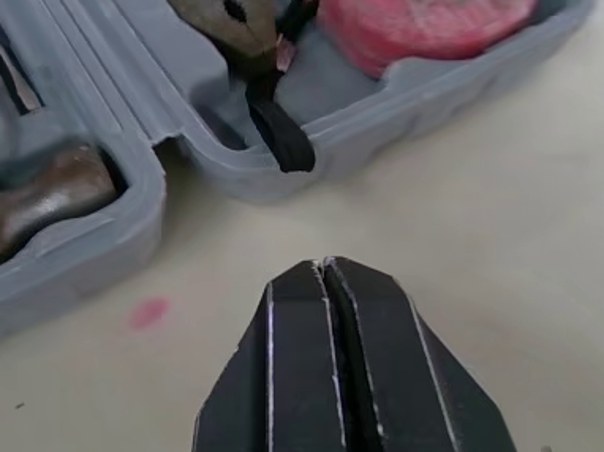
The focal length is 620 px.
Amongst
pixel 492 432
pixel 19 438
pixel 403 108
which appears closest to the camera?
pixel 492 432

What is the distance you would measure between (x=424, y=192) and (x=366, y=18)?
0.156ft

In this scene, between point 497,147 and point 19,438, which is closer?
point 19,438

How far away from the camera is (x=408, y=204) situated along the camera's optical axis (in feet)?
0.514

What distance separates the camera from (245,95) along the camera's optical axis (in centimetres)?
15.3

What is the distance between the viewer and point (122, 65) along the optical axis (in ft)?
0.482

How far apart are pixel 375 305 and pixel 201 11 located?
4.53 inches

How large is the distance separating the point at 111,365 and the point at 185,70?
7.2cm

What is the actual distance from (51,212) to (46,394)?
3.8cm

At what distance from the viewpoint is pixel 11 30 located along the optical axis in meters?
0.155

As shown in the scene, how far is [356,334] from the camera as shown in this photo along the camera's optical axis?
0.072 metres

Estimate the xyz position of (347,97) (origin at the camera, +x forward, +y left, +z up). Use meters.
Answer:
(0.162, -0.011, 0.033)

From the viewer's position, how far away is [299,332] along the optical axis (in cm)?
7.1

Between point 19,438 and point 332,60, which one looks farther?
point 332,60

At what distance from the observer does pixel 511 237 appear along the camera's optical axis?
0.508 ft

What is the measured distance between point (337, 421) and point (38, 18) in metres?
0.137

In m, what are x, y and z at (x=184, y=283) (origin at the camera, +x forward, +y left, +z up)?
(0.139, 0.027, -0.013)

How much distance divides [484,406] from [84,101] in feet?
0.381

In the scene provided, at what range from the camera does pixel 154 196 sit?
12.9 centimetres

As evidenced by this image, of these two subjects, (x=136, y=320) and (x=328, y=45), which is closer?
(x=136, y=320)

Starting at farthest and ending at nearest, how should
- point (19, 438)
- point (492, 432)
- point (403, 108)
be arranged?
point (403, 108) → point (19, 438) → point (492, 432)

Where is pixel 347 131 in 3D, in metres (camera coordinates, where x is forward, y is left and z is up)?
(0.141, -0.010, 0.021)

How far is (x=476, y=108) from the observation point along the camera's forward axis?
17.5 cm
